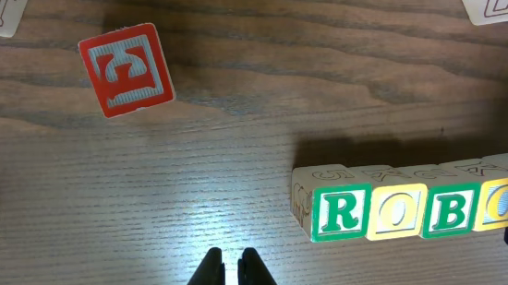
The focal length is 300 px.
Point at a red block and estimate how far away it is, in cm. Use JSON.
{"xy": [123, 58], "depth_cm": 11.2}
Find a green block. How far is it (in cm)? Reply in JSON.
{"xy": [452, 203], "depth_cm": 15.3}
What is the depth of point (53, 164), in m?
0.149
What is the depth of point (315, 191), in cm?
14.1
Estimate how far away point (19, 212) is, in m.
0.154
